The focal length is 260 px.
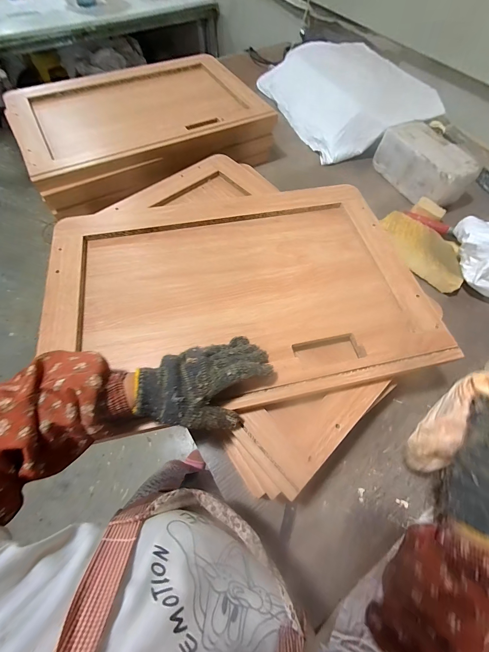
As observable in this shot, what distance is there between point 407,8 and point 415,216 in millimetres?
951

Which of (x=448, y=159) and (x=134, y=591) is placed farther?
(x=448, y=159)

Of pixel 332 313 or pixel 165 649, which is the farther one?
pixel 332 313

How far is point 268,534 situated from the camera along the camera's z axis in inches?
14.68

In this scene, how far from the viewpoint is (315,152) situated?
771 mm

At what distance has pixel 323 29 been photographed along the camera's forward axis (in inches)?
38.36

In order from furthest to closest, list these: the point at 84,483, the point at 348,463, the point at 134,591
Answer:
the point at 84,483, the point at 348,463, the point at 134,591

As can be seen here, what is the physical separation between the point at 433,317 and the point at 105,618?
48.4 centimetres

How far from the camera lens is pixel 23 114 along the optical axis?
581 millimetres

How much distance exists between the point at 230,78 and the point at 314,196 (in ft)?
1.62

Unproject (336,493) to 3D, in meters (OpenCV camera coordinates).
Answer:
(0.139, 0.252, 0.394)

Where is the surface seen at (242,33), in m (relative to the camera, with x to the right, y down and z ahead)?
(-0.008, -1.438, 1.288)

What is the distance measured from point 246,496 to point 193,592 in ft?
0.64

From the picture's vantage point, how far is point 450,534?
10.27 inches

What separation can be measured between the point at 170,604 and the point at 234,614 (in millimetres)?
61

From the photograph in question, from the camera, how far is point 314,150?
773 millimetres

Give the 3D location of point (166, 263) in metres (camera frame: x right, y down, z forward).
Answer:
(-0.129, -0.104, 0.434)

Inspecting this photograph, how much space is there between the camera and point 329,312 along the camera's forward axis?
1.369ft

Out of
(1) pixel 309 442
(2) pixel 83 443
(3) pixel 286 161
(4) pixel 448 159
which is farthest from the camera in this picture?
(3) pixel 286 161

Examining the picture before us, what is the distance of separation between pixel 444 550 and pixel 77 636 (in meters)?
0.32

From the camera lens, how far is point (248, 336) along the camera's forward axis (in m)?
0.39

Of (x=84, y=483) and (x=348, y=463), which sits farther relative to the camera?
(x=84, y=483)

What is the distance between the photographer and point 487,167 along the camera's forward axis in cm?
69.2
